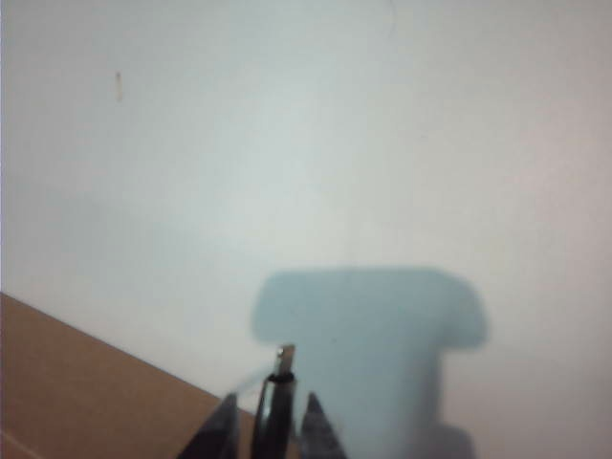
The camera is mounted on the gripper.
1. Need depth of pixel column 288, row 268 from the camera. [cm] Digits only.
17.5
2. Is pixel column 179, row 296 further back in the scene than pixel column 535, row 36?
Yes
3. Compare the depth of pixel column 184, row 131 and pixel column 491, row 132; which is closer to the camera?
pixel column 491, row 132
